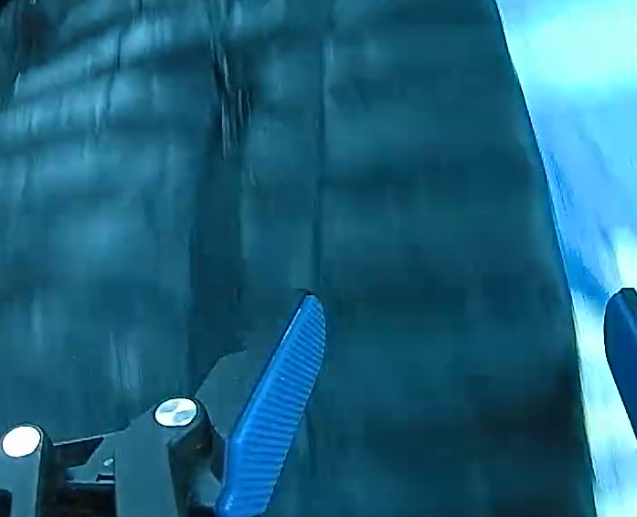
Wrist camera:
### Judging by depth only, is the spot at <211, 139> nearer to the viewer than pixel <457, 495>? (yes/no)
No

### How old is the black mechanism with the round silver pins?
The age of the mechanism cannot be determined from the photo.

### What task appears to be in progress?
Possibly handling a dark, creased material

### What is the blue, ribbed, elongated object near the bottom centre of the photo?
A gripper finger

